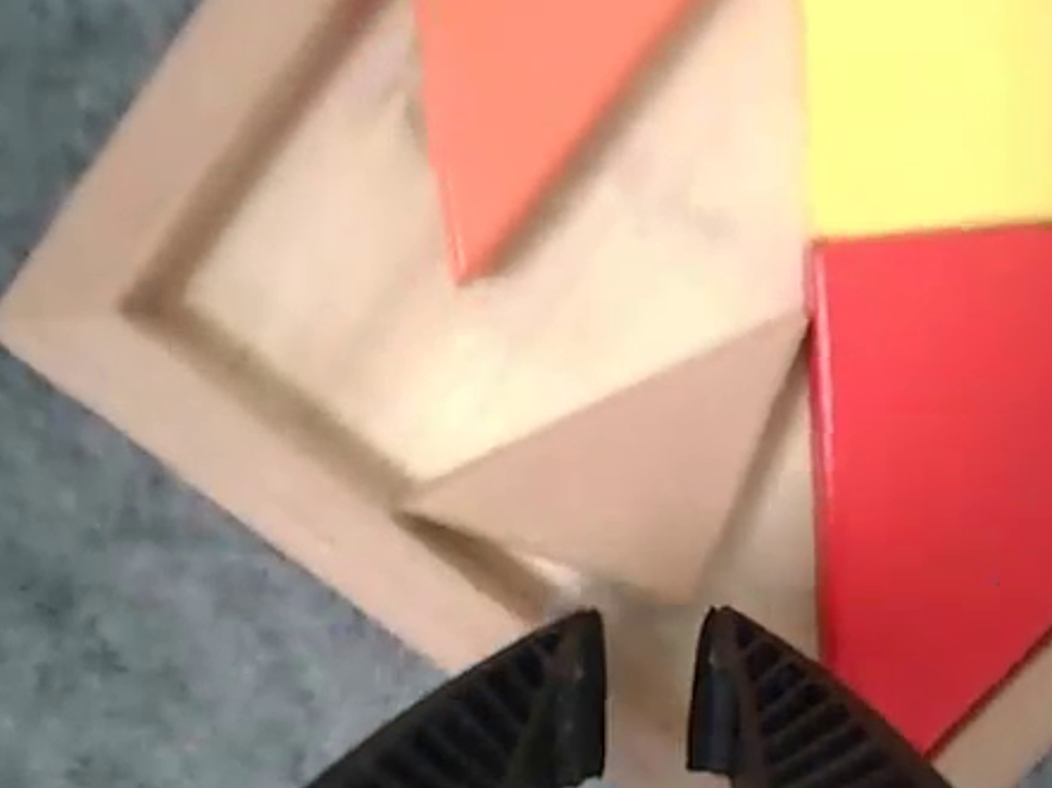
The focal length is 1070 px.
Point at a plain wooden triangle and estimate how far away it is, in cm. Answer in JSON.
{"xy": [622, 489], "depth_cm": 11.9}
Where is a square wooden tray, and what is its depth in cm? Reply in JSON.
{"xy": [236, 291], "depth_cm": 11.3}
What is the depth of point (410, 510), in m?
0.12
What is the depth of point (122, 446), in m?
0.12
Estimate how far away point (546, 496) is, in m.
0.12
